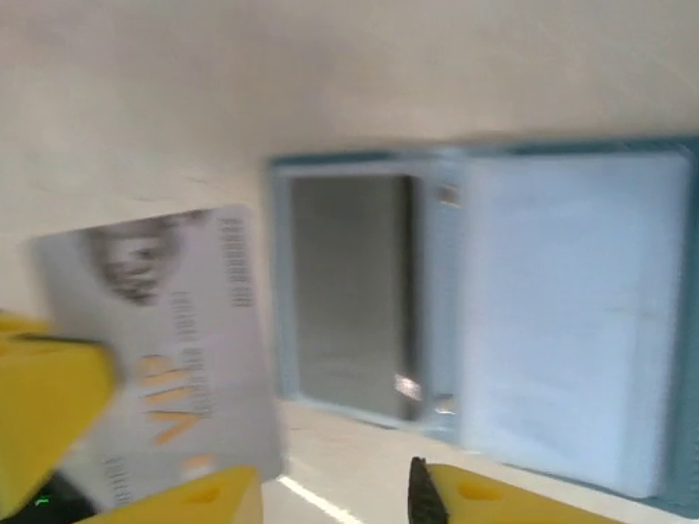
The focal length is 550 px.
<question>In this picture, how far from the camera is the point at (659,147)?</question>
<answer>Roughly 0.145m.</answer>
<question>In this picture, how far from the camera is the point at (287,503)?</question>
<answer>Roughly 0.255m.</answer>
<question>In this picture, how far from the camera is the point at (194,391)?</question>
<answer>Roughly 0.147m.</answer>
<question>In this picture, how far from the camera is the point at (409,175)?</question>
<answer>Roughly 0.180m.</answer>
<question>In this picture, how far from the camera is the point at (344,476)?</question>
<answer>Roughly 0.231m.</answer>
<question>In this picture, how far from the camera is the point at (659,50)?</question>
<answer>Roughly 0.144m.</answer>
